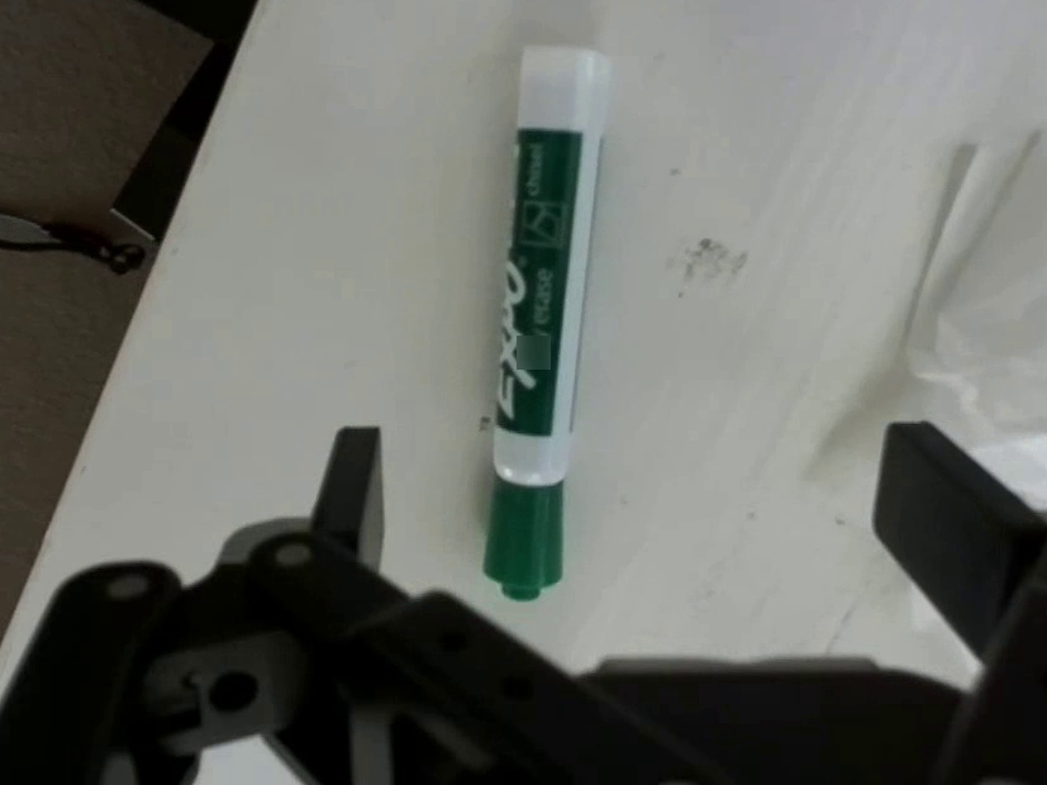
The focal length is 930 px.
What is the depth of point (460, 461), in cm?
21.9
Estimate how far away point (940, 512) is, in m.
0.140
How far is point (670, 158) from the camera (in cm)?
20.5
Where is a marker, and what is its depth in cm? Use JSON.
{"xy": [565, 80], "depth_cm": 18.7}
